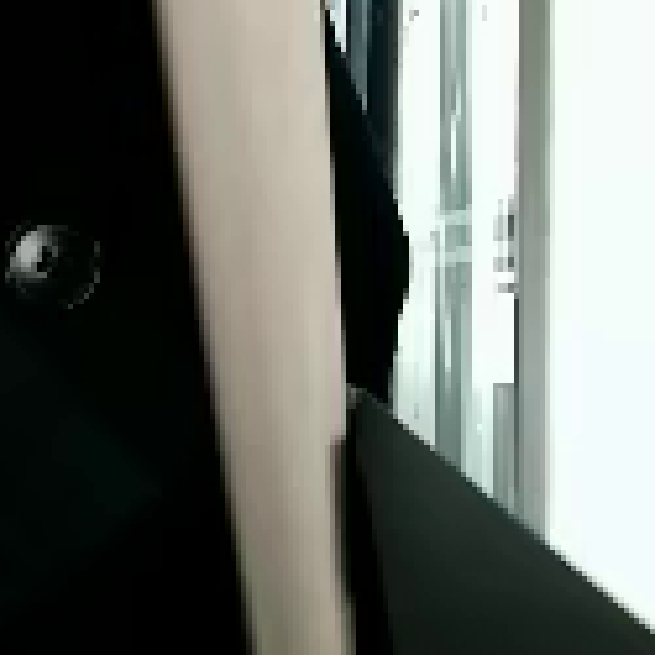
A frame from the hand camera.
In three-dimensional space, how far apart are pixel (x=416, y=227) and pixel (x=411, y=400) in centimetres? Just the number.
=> 4.3
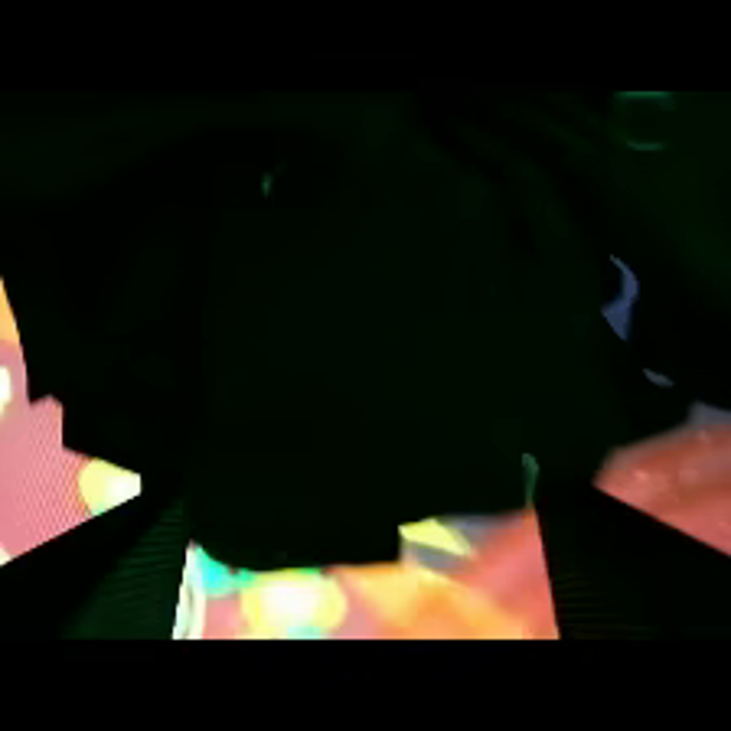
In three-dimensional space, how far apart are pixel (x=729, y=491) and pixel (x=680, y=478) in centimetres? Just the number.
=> 2.1
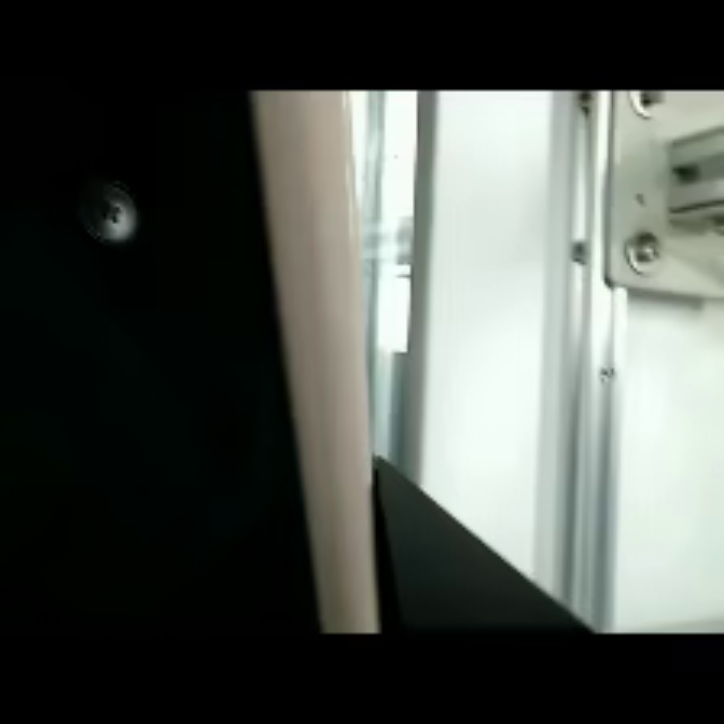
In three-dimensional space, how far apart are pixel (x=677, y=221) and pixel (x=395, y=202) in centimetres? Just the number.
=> 14.2
